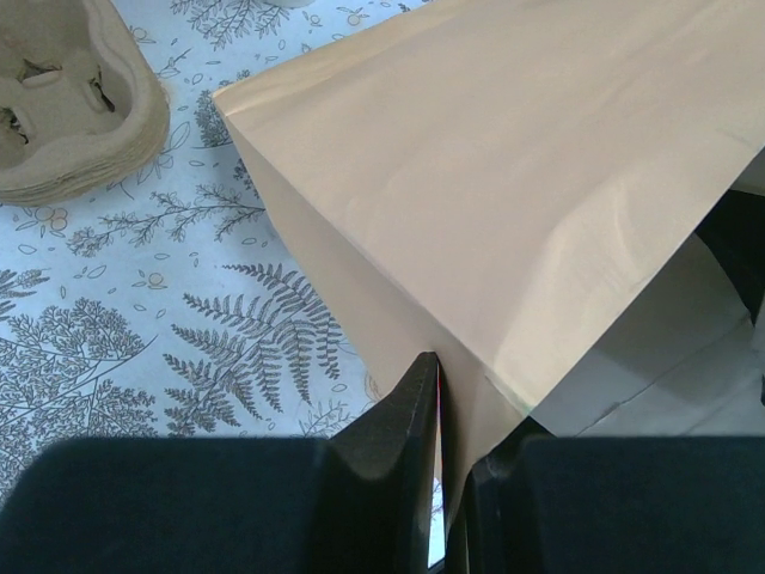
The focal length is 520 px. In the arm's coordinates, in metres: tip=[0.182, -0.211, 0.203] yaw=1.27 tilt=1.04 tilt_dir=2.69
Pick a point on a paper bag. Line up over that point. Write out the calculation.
Paper bag: pixel (495, 150)
Where the gripper would land: (450, 357)
Gap right in the image ≈ 0.017 m
Gap up in the image ≈ 0.068 m
Image right, in the arm's axes = (cos(yaw), sin(yaw)) = (cos(1.27), sin(1.27)) = (0.296, 0.955)
Image up, in the arm's axes = (-sin(yaw), cos(yaw)) = (-0.955, 0.296)
Move = gap right × image right + gap up × image up = 0.017 × (0.296, 0.955) + 0.068 × (-0.955, 0.296) = (-0.060, 0.036) m
Target = tip + move = (0.182, -0.211) + (-0.060, 0.036) = (0.122, -0.175) m
Length of the move = √((-0.060)² + 0.036²) = 0.070 m
Lined up to begin with (within 0.02 m)? 0.070 ≥ 0.02, so no
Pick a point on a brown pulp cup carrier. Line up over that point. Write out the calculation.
Brown pulp cup carrier: pixel (59, 114)
Where the gripper would land: (450, 357)
Gap right in the image ≈ -0.184 m
Gap up in the image ≈ 0.134 m
Image right, in the arm's axes = (cos(yaw), sin(yaw)) = (cos(1.27), sin(1.27)) = (0.296, 0.955)
Image up, in the arm's axes = (-sin(yaw), cos(yaw)) = (-0.955, 0.296)
Move = gap right × image right + gap up × image up = -0.184 × (0.296, 0.955) + 0.134 × (-0.955, 0.296) = (-0.182, -0.136) m
Target = tip + move = (0.182, -0.211) + (-0.182, -0.136) = (0.000, -0.347) m
Length of the move = √((-0.182)² + (-0.136)²) = 0.227 m
Lined up to begin with (within 0.02 m)? 0.227 ≥ 0.02, so no
